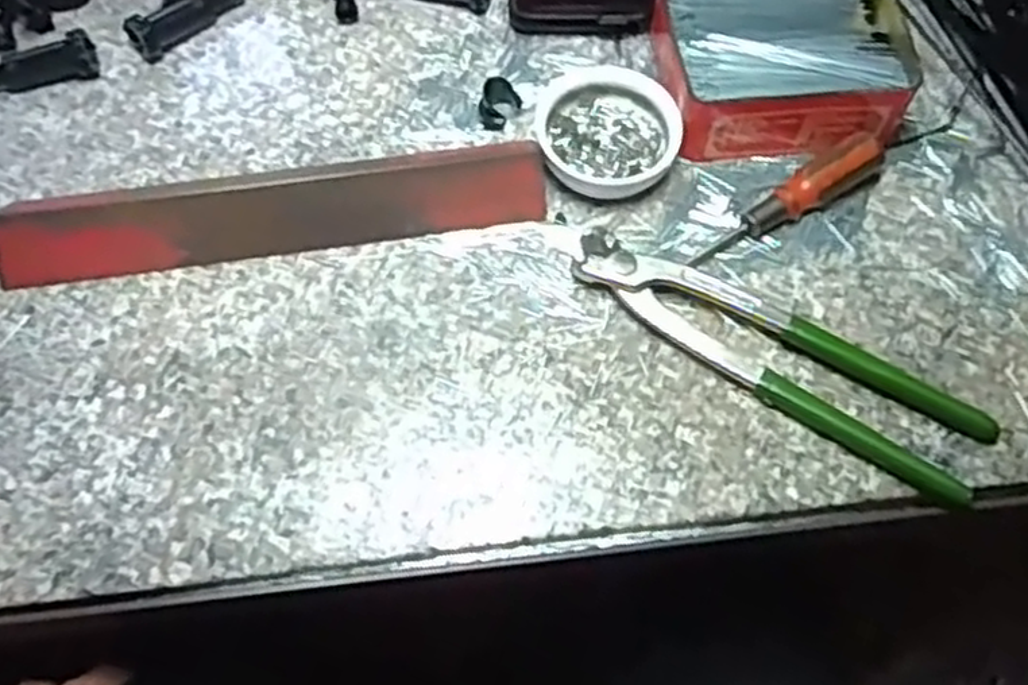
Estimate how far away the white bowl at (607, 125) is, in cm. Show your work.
Opposite edges: (532, 134), (683, 134)
Real span across the view ~ 7.7 cm
Span in pixels = 683 - 532 = 151 px
Focal length ~ 940 px
Depth = focal length * real span / span in pixels = 940 * 7.7 / 151 = 47.9 cm
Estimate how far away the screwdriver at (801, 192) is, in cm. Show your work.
Opposite edges: (692, 257), (886, 149)
Real span across the view ~ 10.9 cm
Span in pixels = sqrt((886 - 692)**2 + (257 - 149)**2) = 222 px
Depth = focal length * real span / span in pixels = 940 * 10.9 / 222 = 46.2 cm
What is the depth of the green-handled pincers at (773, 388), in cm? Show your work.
Opposite edges: (584, 232), (989, 442)
Real span across the view ~ 20.6 cm
Span in pixels = sqrt((989 - 584)**2 + (442 - 232)**2) = 456 px
Depth = focal length * real span / span in pixels = 940 * 20.6 / 456 = 42.5 cm
